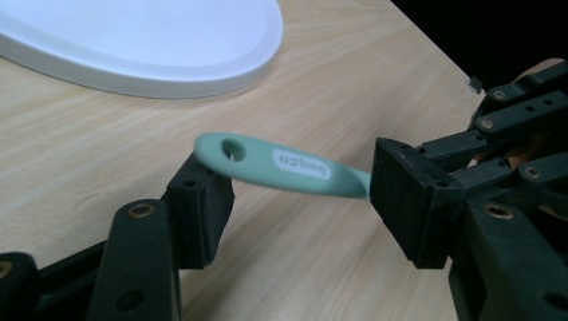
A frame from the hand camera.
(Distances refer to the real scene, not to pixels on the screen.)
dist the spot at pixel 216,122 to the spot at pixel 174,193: 8.7 centimetres.
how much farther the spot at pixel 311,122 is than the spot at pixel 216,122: 4.0 centimetres.
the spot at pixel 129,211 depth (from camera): 6.9 centimetres.
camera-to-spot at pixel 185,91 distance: 14.9 centimetres.
